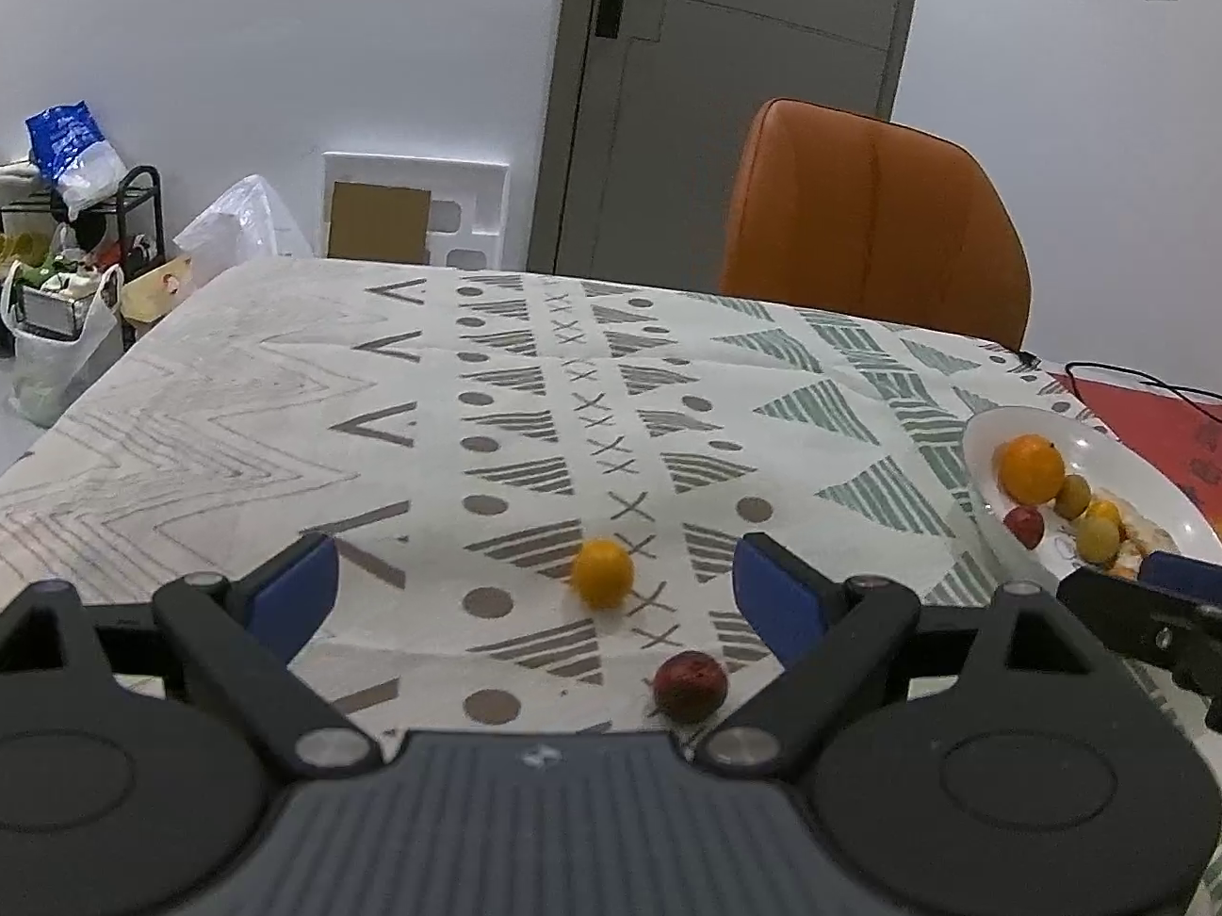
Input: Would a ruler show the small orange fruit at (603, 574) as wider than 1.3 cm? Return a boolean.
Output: True
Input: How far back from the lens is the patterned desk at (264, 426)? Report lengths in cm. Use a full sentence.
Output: The patterned desk at (264, 426) is at a depth of 32.7 cm.
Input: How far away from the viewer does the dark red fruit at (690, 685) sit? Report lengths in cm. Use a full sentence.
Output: The distance from the camera to the dark red fruit at (690, 685) is 21.0 cm.
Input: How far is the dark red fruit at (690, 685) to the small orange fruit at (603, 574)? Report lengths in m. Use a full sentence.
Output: The distance separating the dark red fruit at (690, 685) and the small orange fruit at (603, 574) is roughly 0.058 m.
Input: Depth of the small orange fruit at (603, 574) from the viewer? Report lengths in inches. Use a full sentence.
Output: The estimated depth of the small orange fruit at (603, 574) from the camera is 10.1 in.
